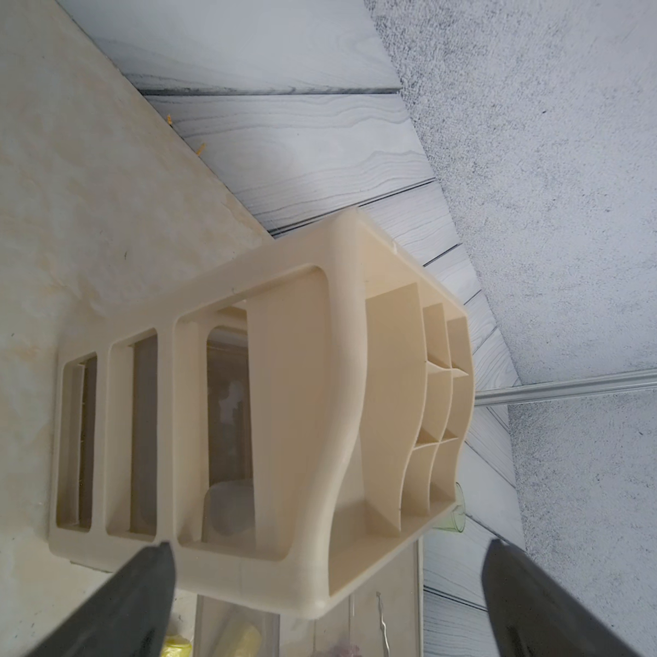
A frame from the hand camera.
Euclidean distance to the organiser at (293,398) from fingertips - 8 centimetres
